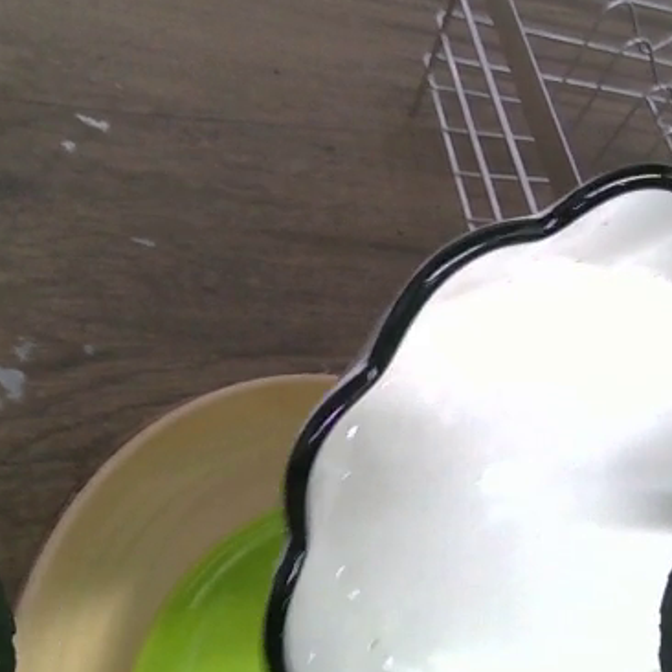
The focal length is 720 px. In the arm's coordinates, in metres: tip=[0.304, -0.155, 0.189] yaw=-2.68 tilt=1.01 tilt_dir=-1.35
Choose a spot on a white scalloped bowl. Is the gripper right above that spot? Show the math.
White scalloped bowl: at (560, 474)
Going straight down, the gripper lands at: (263, 650)
Gap right in the picture ≈ 0.069 m
Gap up in the picture ≈ 0.039 m
Picture right, in the arm's axes = (cos(yaw), sin(yaw)) = (cos(-2.68), sin(-2.68)) = (-0.895, -0.445)
Picture up, in the arm's axes = (-sin(yaw), cos(yaw)) = (0.445, -0.895)
Move = gap right * picture right + gap up * picture up = 0.069 * (-0.895, -0.445) + 0.039 * (0.445, -0.895) = (-0.044, -0.066) m
New position = tip + move = (0.304, -0.155) + (-0.044, -0.066) = (0.260, -0.221) m
Distance to move = sqrt((-0.044)^2 + (-0.066)^2) = 0.079 m
Lined up (within 0.02 m)? 0.079 >= 0.02, so no
